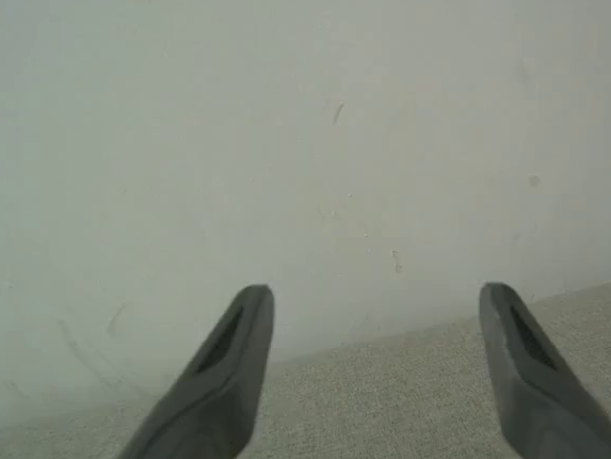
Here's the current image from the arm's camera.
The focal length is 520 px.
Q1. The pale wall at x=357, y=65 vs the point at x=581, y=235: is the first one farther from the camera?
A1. no

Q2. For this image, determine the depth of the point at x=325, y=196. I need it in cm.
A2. ~40 centimeters

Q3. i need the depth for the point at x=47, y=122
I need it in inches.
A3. ~15 inches

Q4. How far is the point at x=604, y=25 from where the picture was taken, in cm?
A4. ~36 centimeters

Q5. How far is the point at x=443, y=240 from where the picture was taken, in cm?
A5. ~42 centimeters

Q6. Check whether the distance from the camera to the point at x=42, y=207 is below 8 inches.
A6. no

